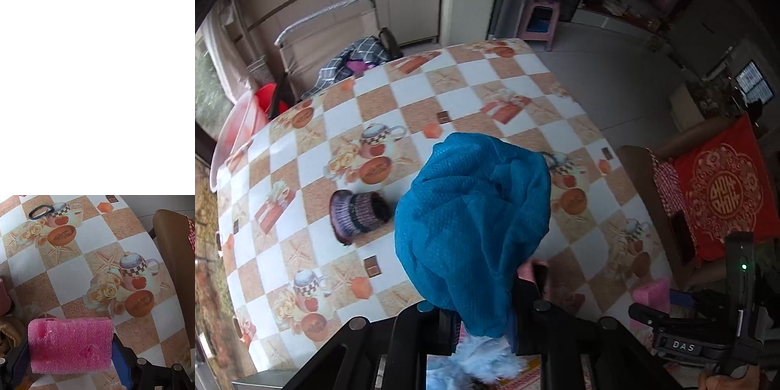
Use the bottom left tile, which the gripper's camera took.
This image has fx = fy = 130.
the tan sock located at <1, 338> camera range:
0.13 meters
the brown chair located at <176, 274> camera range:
0.34 meters
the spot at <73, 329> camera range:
0.10 meters
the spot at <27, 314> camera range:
0.20 meters
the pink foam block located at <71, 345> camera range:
0.09 meters
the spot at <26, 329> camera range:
0.19 meters
